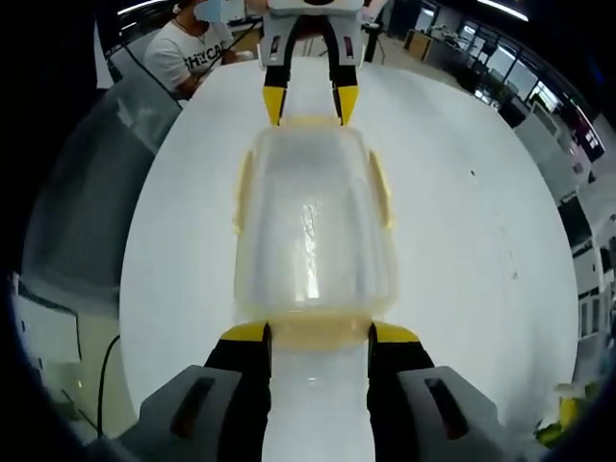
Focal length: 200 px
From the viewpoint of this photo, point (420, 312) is 19.3 cm away.
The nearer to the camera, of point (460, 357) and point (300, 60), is point (460, 357).
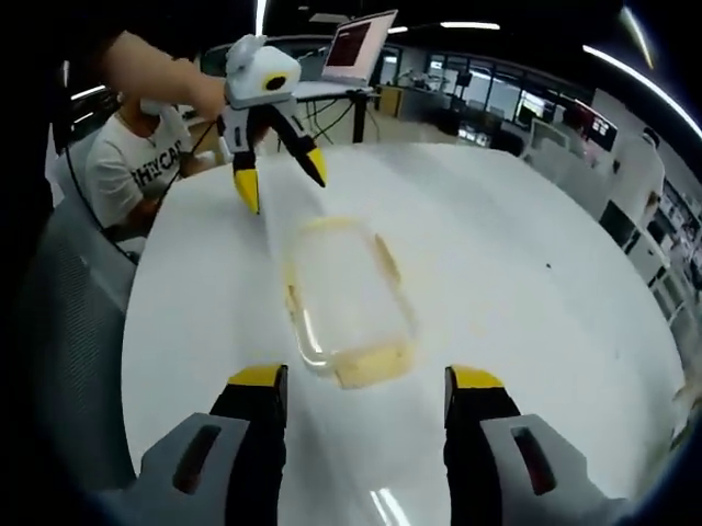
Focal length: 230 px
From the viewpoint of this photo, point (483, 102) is 342.7 cm away.
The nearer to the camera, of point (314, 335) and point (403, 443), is point (403, 443).
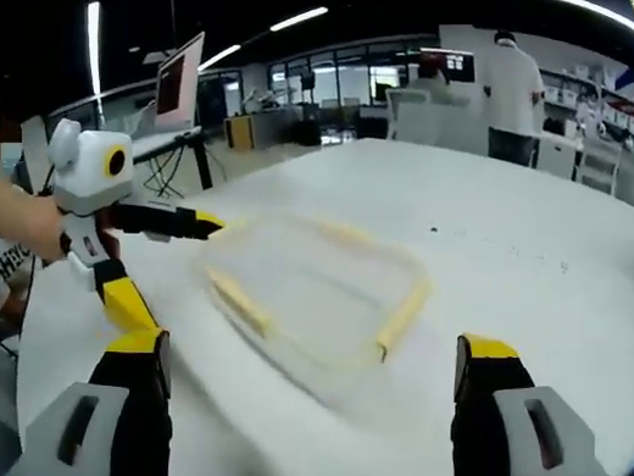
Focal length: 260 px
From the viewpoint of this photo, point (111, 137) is 15.3 cm away.
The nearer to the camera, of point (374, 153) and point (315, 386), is point (315, 386).
